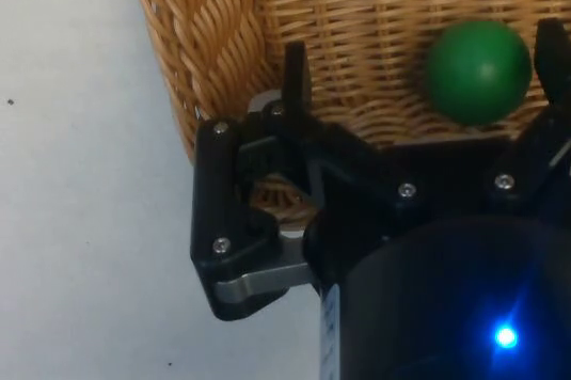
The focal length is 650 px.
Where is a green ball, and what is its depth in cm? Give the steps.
Location: (477, 62)
Endpoints: (478, 21), (478, 124)
Span in the image = 124 - 21 = 103 px
Real span: about 4.1 cm
Distance from the camera = focal length * real span / span in the image = 650 * 4.1 / 103 = 25.9 cm
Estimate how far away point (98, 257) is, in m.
0.353
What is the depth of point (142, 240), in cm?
34.8
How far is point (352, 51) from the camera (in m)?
0.284
